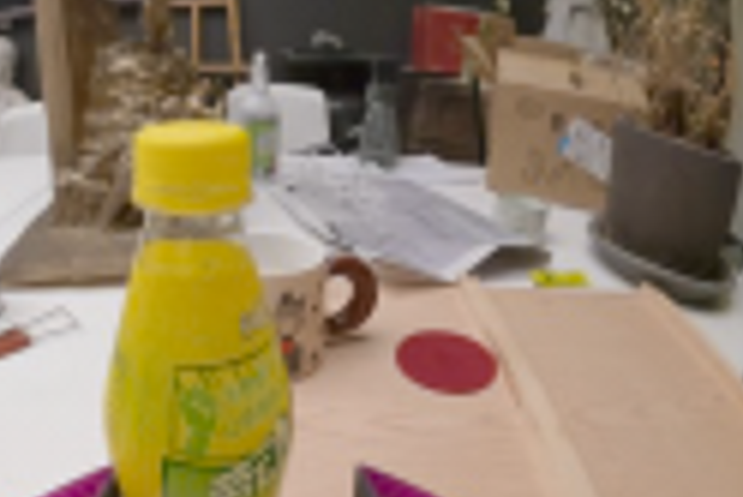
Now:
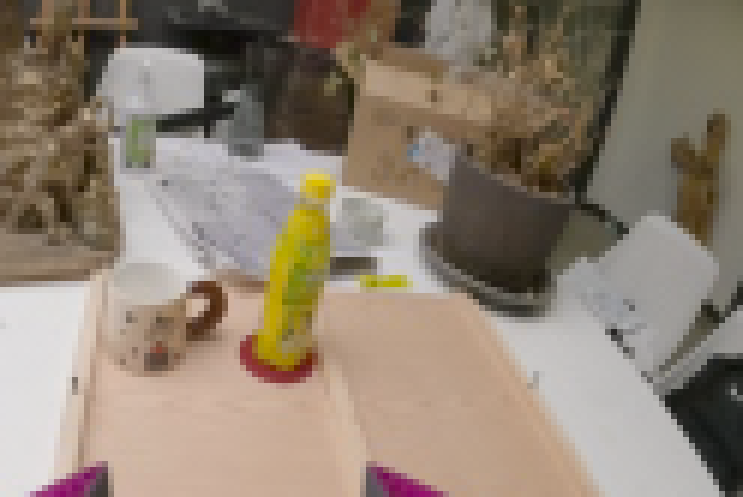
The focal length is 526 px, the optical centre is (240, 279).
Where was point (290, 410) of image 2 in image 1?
[472, 427]
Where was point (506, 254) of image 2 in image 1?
[686, 232]
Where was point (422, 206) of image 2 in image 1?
[580, 208]
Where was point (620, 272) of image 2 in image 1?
out of view
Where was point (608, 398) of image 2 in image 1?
out of view
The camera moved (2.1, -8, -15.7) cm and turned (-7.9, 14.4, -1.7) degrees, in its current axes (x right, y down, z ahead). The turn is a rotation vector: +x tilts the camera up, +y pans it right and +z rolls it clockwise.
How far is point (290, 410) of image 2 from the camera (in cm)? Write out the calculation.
Same point in image 1: (472, 427)
Lens distortion: too large to triangulate
Depth ≈ 54.9 cm
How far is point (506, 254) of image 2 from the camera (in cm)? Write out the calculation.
Same point in image 1: (686, 232)
Lens distortion: too large to triangulate
Depth ≈ 75.8 cm
